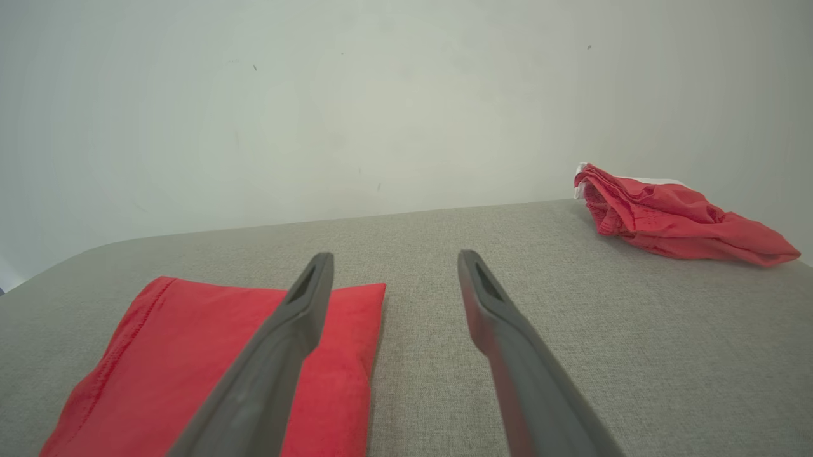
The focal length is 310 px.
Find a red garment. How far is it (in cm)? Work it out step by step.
Pixel: (662, 216)
Edges: (678, 257), (693, 190)
Size in pixels = √((693 − 678)² + (257 − 190)²) = 69 px
True size ≈ 6.7 cm
Distance = focal length × true size / size in pixels = 310 × 6.7 / 69 = 30.1 cm
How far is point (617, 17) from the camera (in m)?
0.484
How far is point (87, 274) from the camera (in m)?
0.405
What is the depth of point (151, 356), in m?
0.223
